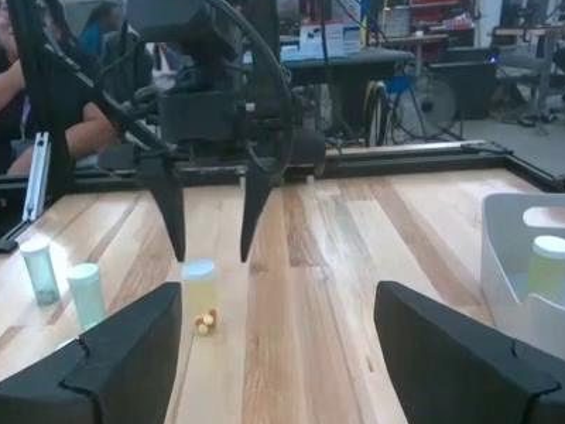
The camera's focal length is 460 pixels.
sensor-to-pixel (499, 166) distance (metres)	0.741
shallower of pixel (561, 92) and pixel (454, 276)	pixel (454, 276)
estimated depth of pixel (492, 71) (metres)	3.801
